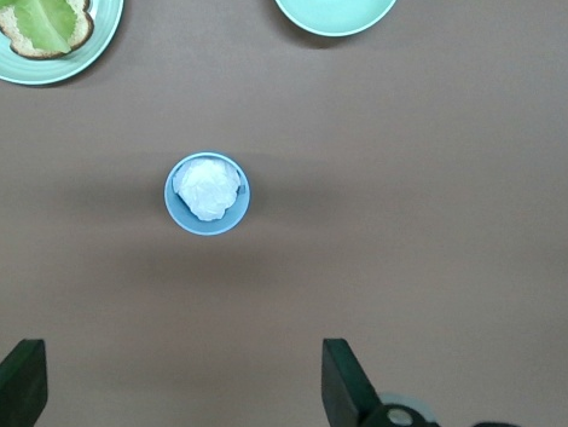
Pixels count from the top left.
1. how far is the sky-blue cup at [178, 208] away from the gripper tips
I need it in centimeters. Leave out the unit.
33.4
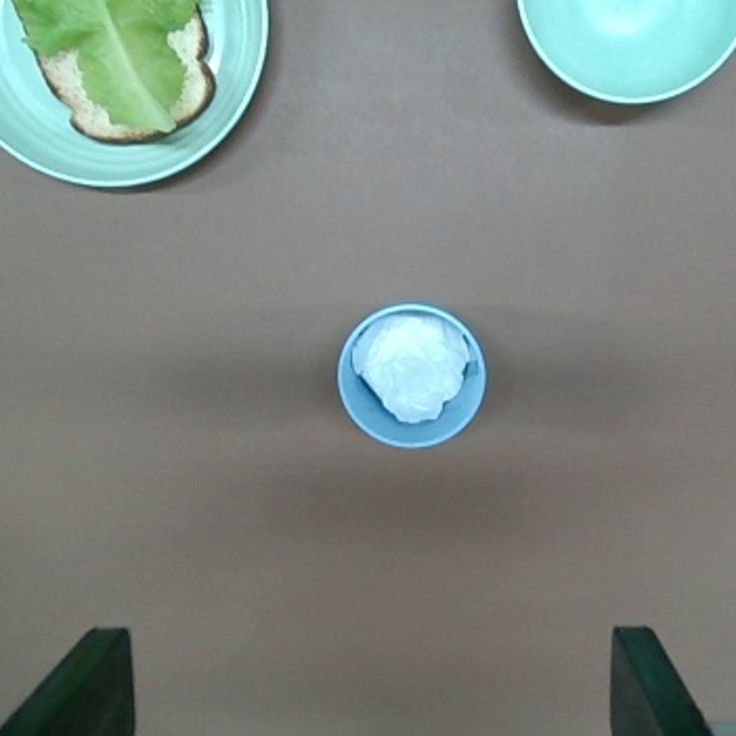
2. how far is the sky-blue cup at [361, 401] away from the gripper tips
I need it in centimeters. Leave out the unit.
33.4
